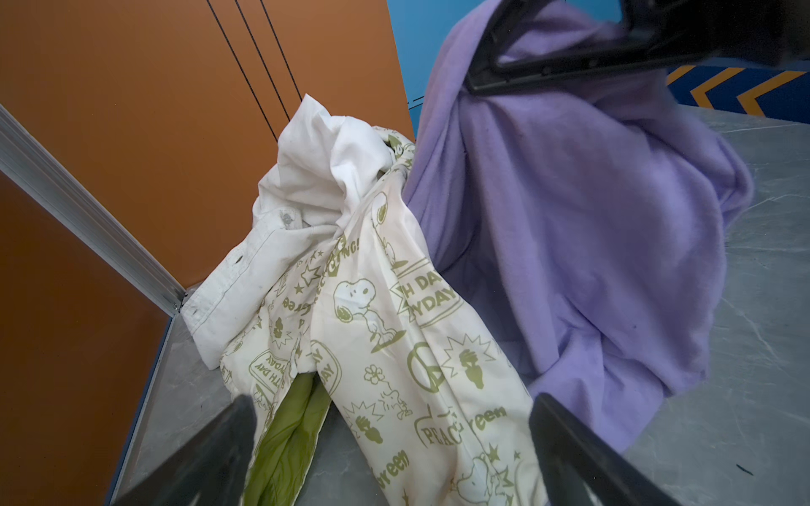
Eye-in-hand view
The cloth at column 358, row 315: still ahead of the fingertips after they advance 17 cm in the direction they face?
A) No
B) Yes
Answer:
A)
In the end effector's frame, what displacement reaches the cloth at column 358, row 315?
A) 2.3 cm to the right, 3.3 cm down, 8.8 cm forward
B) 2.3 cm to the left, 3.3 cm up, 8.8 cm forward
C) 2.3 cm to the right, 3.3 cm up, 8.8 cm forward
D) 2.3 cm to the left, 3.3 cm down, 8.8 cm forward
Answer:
D)
